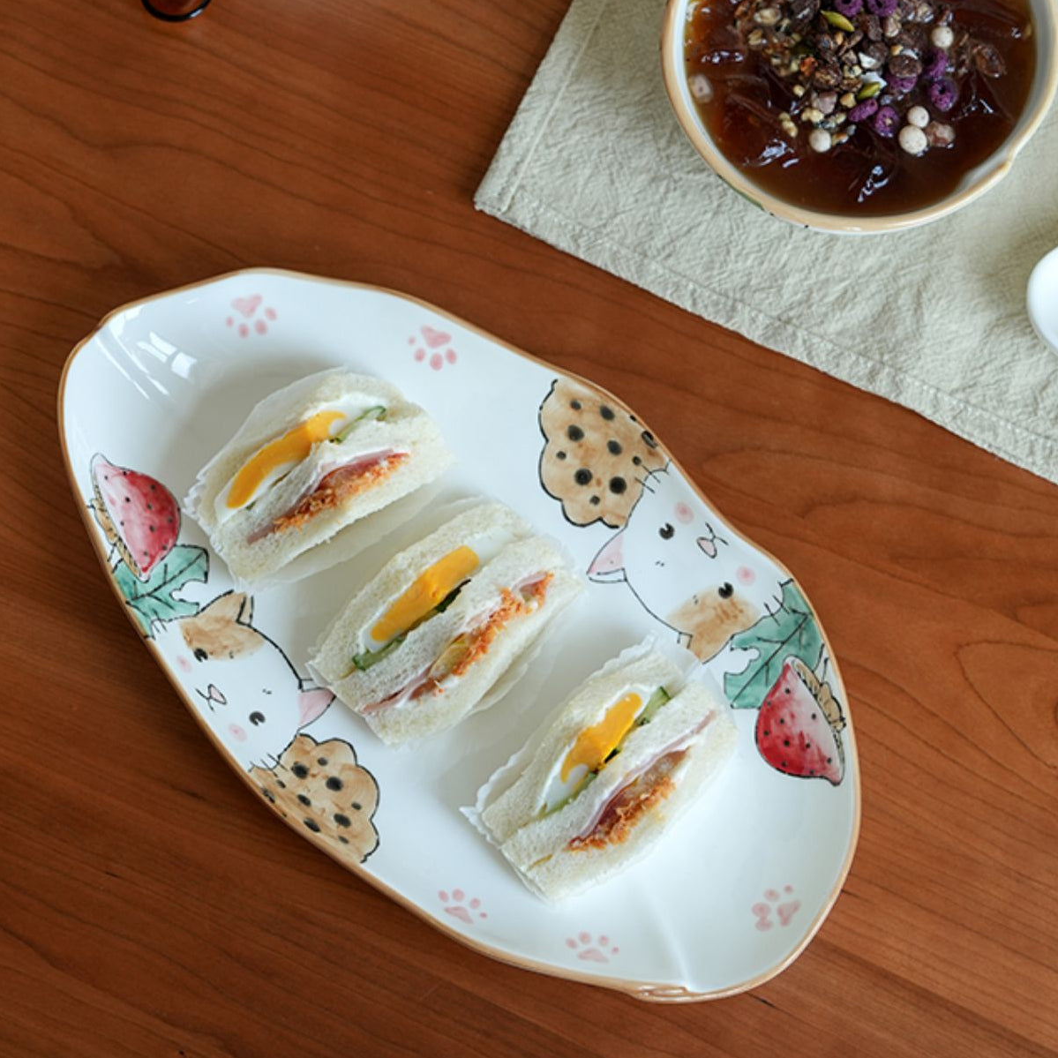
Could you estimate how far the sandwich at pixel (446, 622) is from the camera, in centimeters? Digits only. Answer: 60.9
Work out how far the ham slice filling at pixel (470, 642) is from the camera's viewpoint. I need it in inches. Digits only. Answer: 23.9
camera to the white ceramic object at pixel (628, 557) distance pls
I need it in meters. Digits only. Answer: 0.622
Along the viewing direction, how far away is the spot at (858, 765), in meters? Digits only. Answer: 0.611
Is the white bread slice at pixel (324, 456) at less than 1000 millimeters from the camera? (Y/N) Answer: Y
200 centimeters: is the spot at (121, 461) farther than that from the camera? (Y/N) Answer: N
